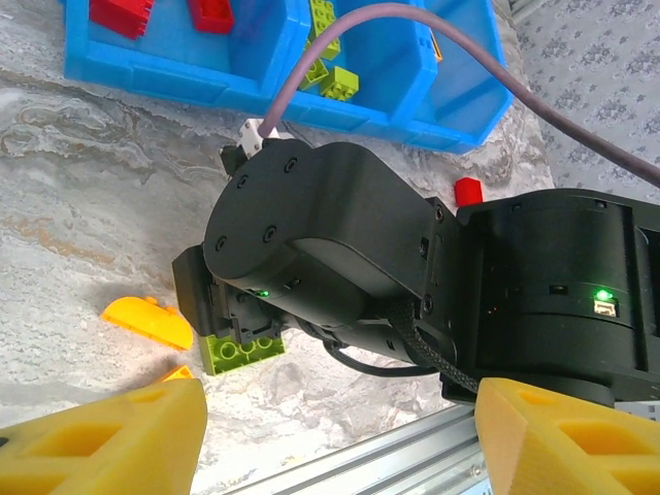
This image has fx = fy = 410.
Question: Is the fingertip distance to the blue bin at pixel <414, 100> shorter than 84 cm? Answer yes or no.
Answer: Yes

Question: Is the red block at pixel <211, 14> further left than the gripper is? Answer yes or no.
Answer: Yes

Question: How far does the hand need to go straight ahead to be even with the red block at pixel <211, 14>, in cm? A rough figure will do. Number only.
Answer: 36

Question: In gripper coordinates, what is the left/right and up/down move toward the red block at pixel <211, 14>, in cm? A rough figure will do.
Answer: left by 12, up by 11

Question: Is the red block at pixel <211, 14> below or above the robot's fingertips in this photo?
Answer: Above

